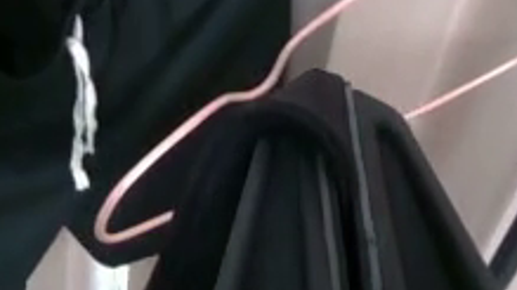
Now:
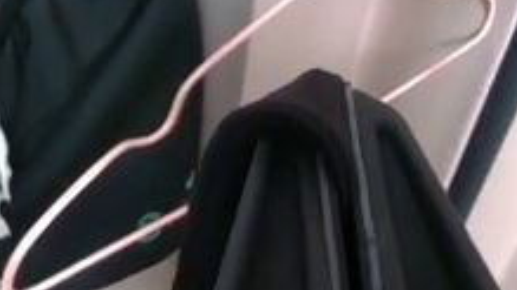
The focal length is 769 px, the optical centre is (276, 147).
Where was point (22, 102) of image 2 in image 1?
[113, 57]
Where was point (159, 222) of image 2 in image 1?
hidden
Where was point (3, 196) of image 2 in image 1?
[87, 149]
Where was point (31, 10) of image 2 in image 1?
out of view
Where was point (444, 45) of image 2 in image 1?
out of view
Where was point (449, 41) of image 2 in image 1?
out of view
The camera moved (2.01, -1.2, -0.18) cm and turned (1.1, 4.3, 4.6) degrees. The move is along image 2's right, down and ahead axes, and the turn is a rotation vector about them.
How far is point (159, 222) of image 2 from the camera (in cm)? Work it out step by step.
In image 1: hidden, so can't triangulate
Depth by eye ≈ 80.4 cm
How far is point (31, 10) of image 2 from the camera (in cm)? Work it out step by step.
In image 1: out of view, so can't triangulate
Depth by eye ≈ 55.8 cm
